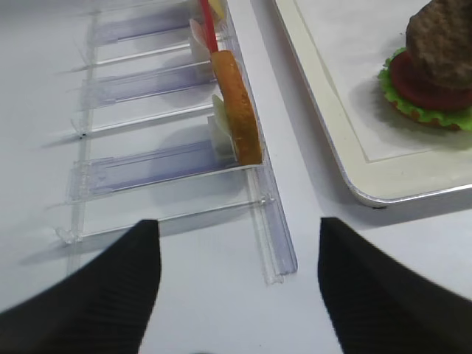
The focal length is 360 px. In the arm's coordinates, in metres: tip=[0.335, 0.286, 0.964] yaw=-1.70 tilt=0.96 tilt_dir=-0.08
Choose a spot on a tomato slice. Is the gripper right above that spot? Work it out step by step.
Tomato slice: pixel (418, 91)
Spot straight below the gripper: (254, 332)
Error right in the image ≈ 0.166 m
Error up in the image ≈ 0.201 m
Image right, in the arm's axes = (cos(yaw), sin(yaw)) = (cos(-1.70), sin(-1.70)) = (-0.129, -0.992)
Image up, in the arm's axes = (-sin(yaw), cos(yaw)) = (0.992, -0.129)
Move = error right × image right + error up × image up = 0.166 × (-0.129, -0.992) + 0.201 × (0.992, -0.129) = (0.178, -0.191) m
Goal = tip + move = (0.335, 0.286) + (0.178, -0.191) = (0.513, 0.095) m
Length of the move = √(0.178² + (-0.191)²) = 0.261 m
Lined up (within 0.02 m)? 0.261 ≥ 0.02, so no
